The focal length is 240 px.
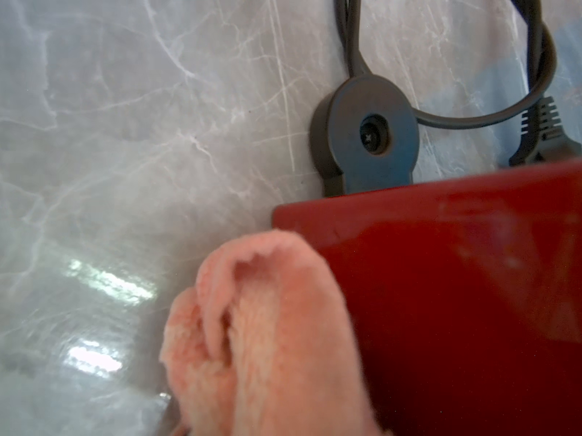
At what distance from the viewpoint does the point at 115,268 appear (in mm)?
100

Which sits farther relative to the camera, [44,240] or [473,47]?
[473,47]

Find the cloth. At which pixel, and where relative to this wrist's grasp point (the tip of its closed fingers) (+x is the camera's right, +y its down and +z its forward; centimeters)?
[268, 340], offset (0.4, -2.3, -4.1)

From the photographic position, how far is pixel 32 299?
88 mm

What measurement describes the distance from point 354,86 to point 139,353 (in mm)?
158

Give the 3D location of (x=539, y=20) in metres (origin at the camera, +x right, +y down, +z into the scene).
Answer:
(0.185, -0.139, 0.199)

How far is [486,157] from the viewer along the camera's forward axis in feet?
0.641

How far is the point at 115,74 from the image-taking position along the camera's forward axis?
10.1cm

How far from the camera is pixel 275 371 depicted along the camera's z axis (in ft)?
0.165

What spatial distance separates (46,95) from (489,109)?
0.274m

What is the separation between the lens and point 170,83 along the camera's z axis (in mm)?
110

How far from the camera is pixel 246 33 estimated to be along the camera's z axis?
12.5 centimetres

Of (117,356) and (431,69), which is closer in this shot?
(117,356)

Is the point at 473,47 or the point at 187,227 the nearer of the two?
the point at 187,227

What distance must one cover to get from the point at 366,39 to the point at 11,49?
0.582 feet

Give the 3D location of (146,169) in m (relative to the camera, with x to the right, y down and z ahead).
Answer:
(-0.066, -0.021, 0.105)

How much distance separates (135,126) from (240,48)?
0.214 ft

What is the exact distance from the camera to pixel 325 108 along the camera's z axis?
127 millimetres
